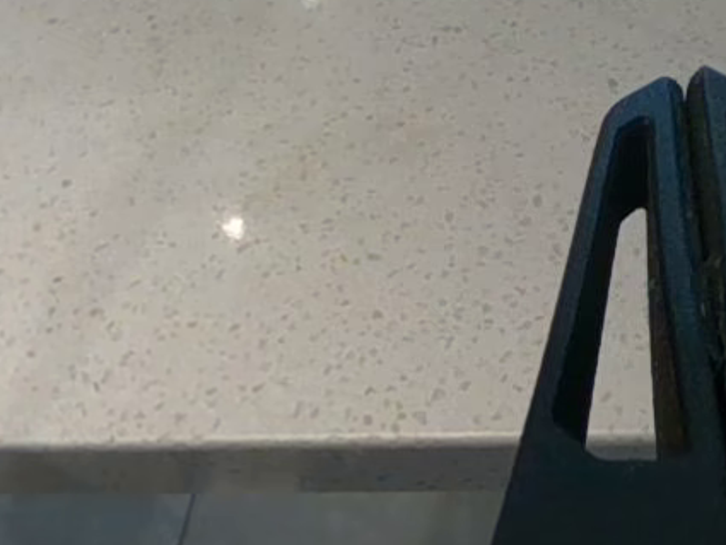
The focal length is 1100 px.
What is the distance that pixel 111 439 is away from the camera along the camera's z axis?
0.38m

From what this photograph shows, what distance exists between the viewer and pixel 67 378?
400 millimetres

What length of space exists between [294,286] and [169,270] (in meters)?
0.05

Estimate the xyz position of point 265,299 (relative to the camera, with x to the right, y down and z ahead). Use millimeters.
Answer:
(-31, 9, 396)

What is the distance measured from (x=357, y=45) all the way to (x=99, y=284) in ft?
0.45

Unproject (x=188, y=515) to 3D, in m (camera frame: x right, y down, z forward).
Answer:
(-0.179, 0.260, 1.298)

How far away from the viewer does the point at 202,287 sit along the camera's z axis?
407mm

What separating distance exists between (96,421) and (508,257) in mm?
142

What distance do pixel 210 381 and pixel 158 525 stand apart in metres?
0.96

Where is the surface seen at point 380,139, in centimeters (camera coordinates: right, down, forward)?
(0.8, -5.1, 42.5)

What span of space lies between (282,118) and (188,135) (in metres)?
0.04

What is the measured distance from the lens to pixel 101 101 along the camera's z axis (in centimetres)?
48.1

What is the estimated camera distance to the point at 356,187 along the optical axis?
414 mm

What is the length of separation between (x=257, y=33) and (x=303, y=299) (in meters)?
0.14

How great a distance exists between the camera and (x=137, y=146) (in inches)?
18.03

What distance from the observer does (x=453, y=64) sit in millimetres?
438

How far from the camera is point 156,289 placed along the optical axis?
0.41m

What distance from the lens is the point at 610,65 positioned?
415 millimetres
